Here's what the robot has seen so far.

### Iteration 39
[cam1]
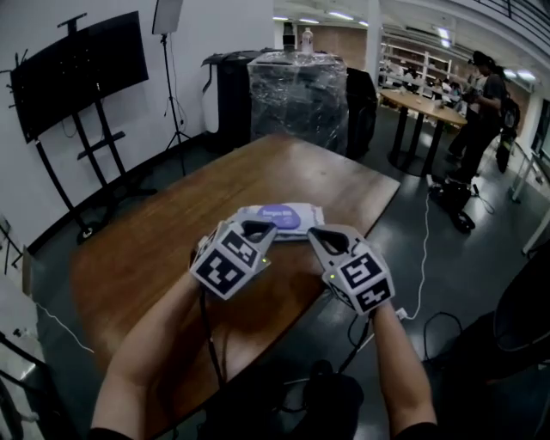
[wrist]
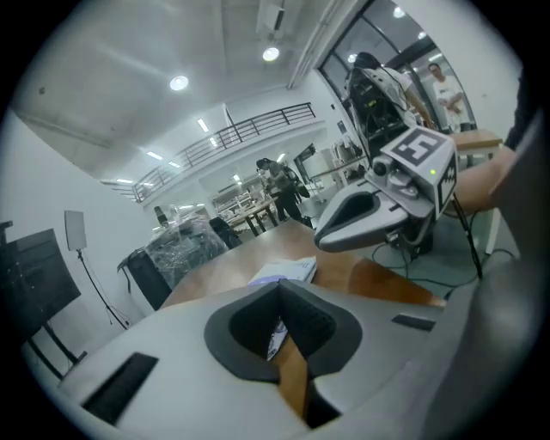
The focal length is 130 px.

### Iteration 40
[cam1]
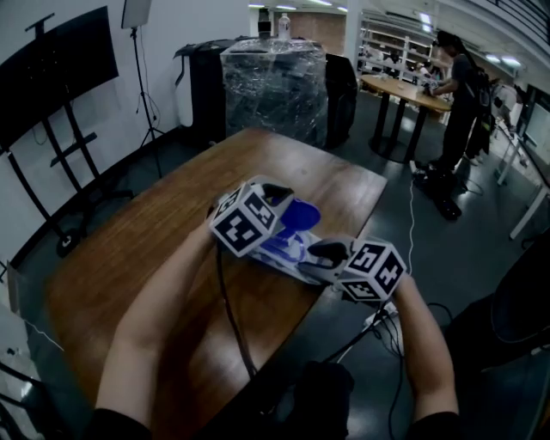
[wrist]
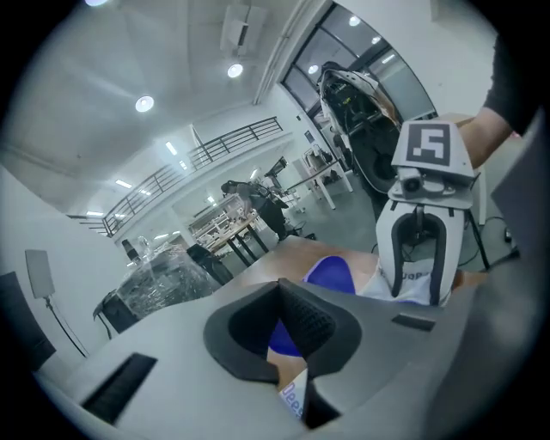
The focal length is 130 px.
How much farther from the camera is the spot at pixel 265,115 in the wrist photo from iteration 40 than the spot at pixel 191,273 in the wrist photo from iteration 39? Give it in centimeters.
445.9 cm
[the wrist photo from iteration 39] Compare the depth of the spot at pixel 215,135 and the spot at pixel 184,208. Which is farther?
the spot at pixel 184,208
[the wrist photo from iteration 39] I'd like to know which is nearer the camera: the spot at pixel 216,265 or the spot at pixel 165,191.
the spot at pixel 216,265
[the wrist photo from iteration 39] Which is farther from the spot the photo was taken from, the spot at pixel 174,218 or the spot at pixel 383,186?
the spot at pixel 174,218
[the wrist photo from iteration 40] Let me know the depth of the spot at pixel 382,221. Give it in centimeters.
13.7 cm
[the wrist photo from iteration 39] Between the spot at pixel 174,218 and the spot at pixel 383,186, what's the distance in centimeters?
147.1 cm
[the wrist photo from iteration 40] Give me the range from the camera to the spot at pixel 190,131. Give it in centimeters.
409.1 cm
